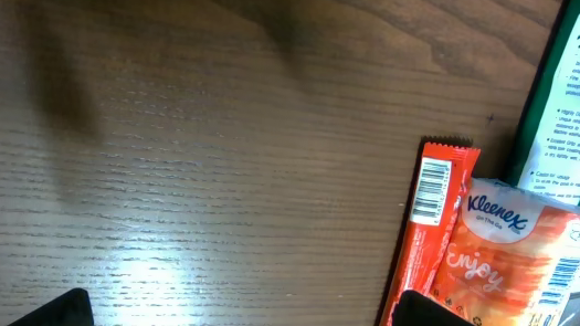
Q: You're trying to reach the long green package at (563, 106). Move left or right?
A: right
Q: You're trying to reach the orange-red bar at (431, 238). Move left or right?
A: right
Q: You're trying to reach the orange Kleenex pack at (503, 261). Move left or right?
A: right
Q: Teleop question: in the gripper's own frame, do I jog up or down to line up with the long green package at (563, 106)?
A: up
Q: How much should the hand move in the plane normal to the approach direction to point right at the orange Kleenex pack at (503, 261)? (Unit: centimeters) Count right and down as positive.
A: (12.7, 3.7)
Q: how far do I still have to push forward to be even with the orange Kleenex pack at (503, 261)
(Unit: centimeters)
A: 6.6
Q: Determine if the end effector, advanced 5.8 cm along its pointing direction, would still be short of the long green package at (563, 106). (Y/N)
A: Y
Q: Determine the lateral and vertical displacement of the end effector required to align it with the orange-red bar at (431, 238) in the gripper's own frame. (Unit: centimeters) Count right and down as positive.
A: (10.0, 3.6)
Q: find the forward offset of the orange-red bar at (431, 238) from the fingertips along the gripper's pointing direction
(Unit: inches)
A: 3.3
